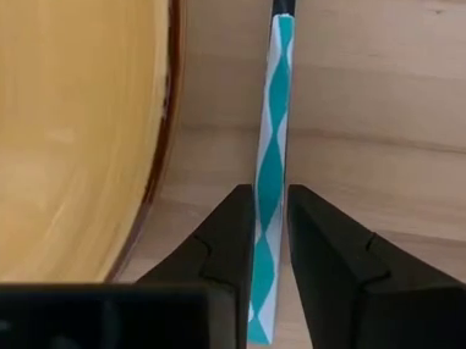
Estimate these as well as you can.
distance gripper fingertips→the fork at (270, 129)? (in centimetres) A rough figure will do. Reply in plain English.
The fork at (270, 129) is 2 cm away.

